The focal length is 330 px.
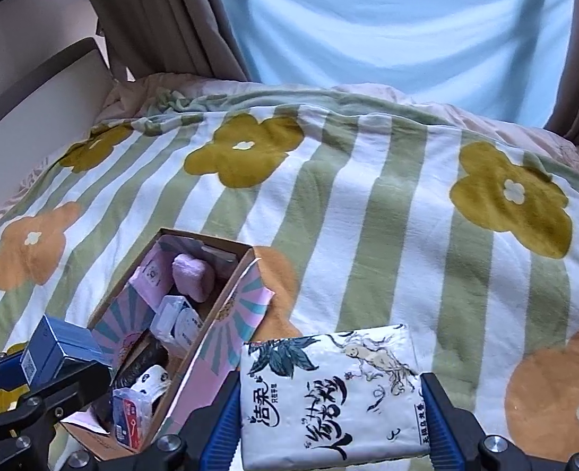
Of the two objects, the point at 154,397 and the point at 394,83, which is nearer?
the point at 154,397

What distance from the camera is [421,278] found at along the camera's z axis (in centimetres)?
43.1

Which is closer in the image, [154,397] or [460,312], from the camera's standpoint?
[154,397]

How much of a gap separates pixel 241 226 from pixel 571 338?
1.814ft

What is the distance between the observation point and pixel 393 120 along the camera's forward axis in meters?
0.627

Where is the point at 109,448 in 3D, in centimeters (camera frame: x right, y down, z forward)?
(-22.5, 23.3, 27.6)

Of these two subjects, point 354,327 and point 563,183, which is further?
point 563,183

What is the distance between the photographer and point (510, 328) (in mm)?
352

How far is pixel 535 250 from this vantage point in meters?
0.397

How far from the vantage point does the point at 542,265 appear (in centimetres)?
37.0

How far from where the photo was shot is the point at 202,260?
0.448 m

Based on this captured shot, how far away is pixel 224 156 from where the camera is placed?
0.658 meters

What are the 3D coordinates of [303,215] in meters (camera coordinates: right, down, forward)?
(0.024, -0.033, 0.541)

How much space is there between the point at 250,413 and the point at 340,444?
0.032 meters

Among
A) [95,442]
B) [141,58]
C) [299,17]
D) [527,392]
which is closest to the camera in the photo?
[95,442]

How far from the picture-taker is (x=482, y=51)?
2.362 feet

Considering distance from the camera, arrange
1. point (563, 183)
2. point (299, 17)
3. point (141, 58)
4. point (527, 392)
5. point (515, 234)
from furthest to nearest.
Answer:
1. point (141, 58)
2. point (299, 17)
3. point (563, 183)
4. point (515, 234)
5. point (527, 392)

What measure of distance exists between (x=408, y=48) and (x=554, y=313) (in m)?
0.846

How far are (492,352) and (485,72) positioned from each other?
33.24 inches

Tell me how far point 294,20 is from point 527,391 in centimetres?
111.8

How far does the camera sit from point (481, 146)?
0.555 m

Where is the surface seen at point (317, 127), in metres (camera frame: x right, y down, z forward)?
(0.055, -0.234, 0.670)

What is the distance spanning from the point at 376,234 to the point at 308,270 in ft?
0.384
